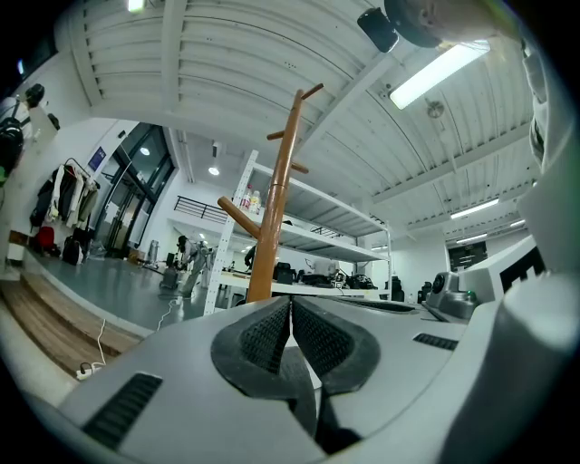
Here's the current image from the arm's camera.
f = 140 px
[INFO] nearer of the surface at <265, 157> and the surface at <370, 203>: the surface at <265, 157>
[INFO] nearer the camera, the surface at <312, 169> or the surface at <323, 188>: the surface at <312, 169>
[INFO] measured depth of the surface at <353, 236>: 2.2 m
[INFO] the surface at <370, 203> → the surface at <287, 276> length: 2.5 m
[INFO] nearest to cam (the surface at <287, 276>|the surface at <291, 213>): the surface at <287, 276>
